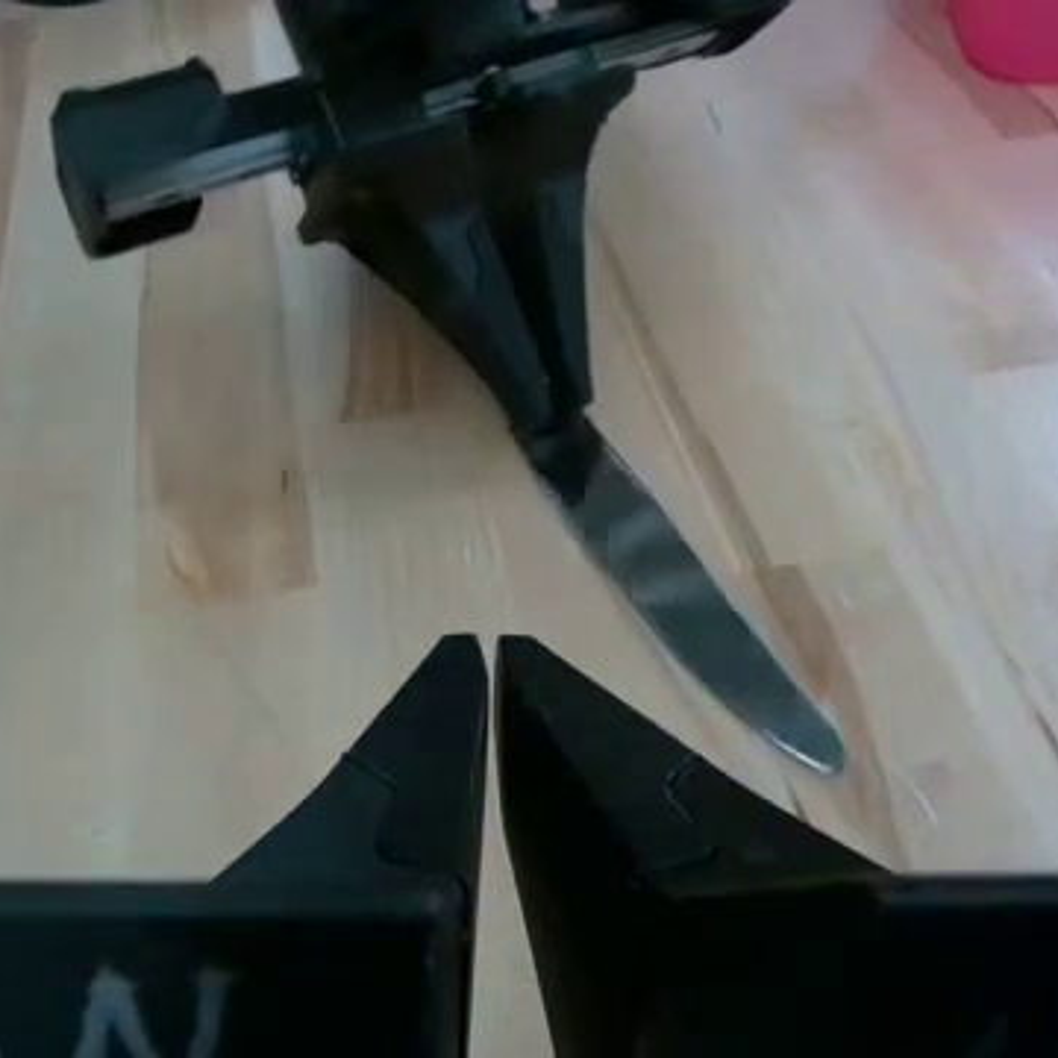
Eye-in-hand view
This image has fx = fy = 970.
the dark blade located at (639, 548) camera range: 0.226 m
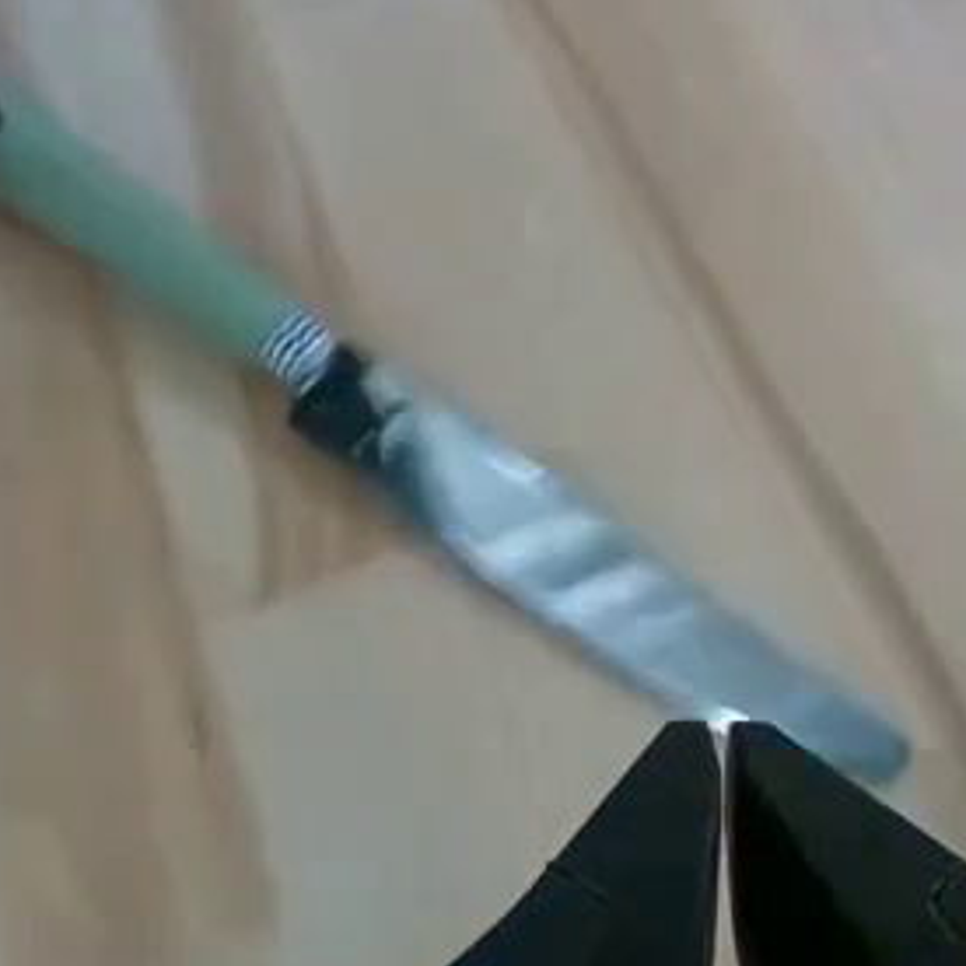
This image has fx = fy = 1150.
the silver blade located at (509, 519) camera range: 0.184 m
